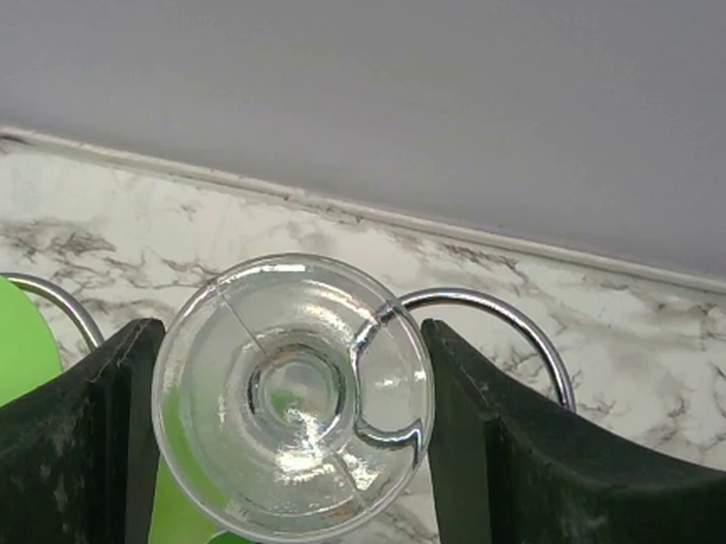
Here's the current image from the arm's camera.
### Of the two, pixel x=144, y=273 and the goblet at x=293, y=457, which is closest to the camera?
The goblet at x=293, y=457.

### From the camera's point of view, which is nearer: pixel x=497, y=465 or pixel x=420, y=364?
Pixel x=497, y=465.

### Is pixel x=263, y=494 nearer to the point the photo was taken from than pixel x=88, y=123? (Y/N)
Y.

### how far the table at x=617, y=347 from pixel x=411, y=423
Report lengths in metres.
~0.445 metres.

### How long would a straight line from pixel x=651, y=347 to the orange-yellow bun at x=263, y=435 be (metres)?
I can't tell, because I don't see any orange-yellow bun.

